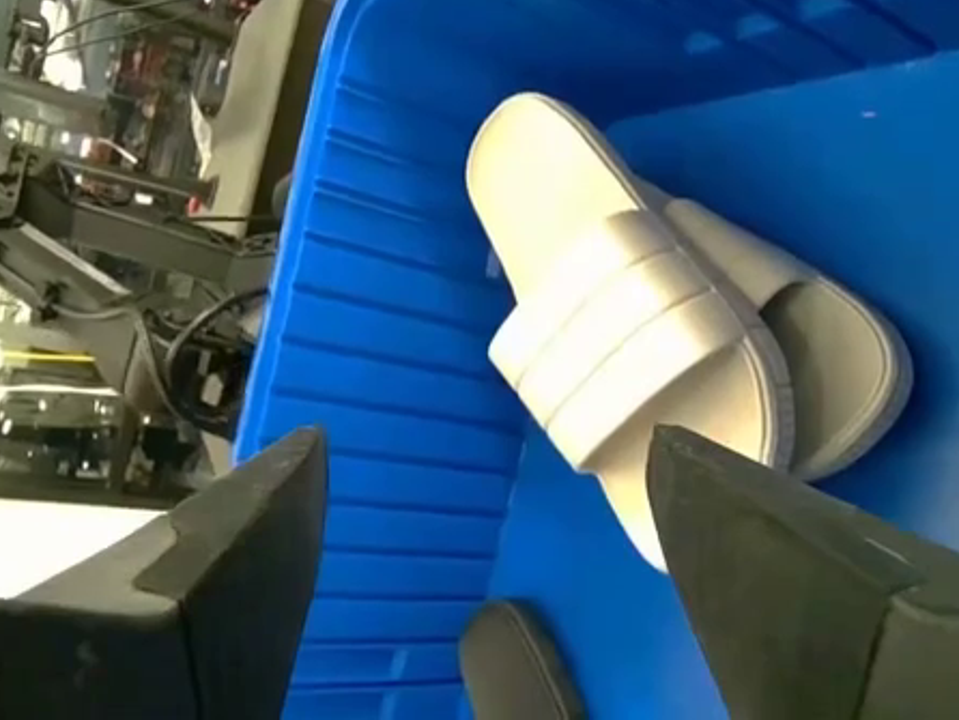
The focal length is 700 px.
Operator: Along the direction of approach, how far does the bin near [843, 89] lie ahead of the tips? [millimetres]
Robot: 257 millimetres
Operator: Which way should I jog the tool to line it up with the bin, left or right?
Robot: Right
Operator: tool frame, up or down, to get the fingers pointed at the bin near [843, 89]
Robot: Up
